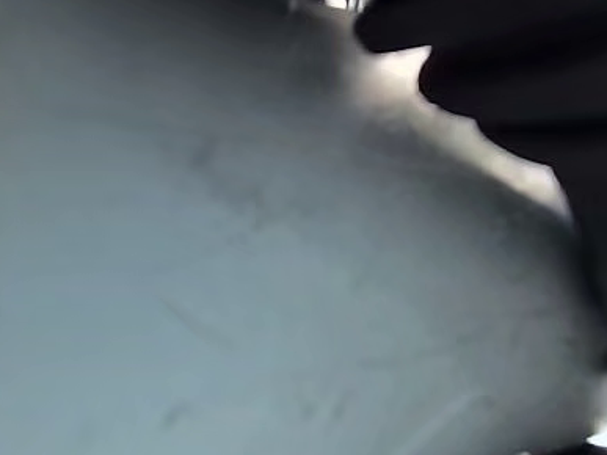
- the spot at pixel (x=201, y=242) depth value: 5.9 centimeters
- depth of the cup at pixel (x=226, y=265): 6.0 centimeters
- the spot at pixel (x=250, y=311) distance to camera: 6.2 centimeters
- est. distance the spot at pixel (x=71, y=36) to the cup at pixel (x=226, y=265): 3.3 centimeters
